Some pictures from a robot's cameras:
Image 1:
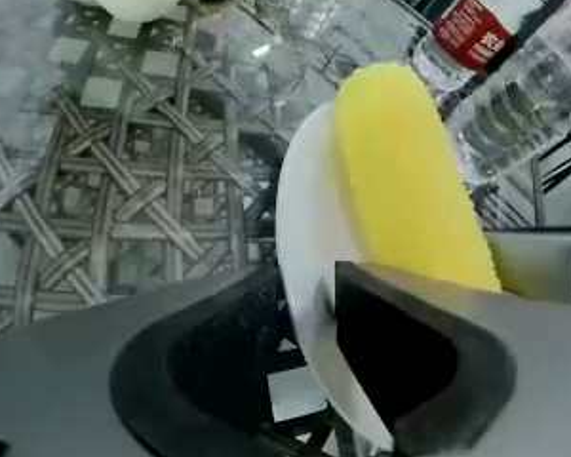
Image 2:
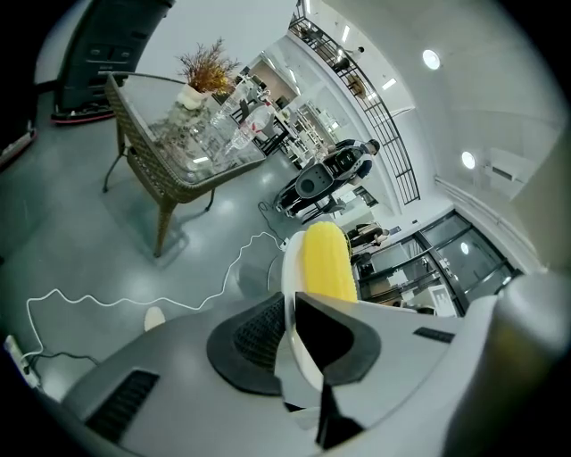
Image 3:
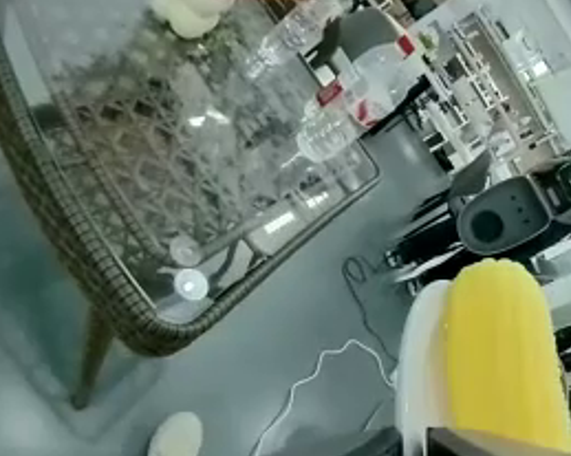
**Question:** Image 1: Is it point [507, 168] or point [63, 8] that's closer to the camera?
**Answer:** point [63, 8]

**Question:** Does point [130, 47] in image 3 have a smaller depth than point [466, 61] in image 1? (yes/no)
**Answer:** No.

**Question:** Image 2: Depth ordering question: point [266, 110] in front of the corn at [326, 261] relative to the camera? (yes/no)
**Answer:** No.

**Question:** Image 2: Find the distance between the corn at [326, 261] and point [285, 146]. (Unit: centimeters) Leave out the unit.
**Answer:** 443

